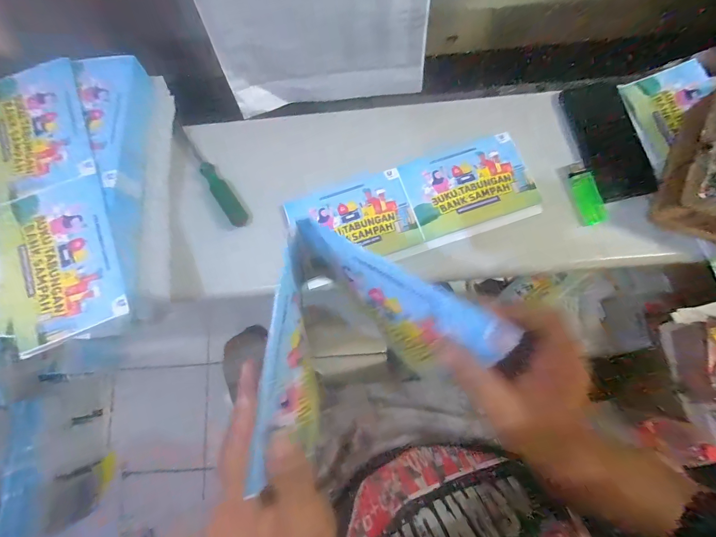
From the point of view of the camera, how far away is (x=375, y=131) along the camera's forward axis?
0.59m

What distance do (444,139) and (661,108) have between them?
0.28 meters

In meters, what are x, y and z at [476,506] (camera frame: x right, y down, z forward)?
(0.112, 0.226, 0.317)

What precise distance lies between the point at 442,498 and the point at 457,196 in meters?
0.33

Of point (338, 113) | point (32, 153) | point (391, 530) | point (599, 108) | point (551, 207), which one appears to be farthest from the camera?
point (338, 113)

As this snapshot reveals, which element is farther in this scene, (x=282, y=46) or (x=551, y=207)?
(x=282, y=46)

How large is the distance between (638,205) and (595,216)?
86 millimetres

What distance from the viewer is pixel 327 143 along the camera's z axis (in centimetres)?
60.5

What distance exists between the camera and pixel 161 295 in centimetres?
41.8

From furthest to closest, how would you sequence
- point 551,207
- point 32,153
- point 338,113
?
point 338,113, point 551,207, point 32,153

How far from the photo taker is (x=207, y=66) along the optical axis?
48.2 centimetres

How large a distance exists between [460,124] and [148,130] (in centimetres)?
43.5

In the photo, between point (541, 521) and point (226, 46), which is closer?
point (541, 521)

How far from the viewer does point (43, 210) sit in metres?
0.33

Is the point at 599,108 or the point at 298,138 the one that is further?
the point at 298,138

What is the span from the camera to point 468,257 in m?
0.42

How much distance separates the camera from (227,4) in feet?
1.41

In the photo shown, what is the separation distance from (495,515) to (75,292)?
444 mm

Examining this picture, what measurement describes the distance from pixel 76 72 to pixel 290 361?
42.1 centimetres

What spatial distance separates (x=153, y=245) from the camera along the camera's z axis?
409 mm

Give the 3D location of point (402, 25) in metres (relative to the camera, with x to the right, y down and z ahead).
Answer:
(0.060, -0.327, 0.461)

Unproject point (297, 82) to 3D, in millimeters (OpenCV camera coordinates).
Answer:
(-95, -290, 529)

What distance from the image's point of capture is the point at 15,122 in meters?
0.36
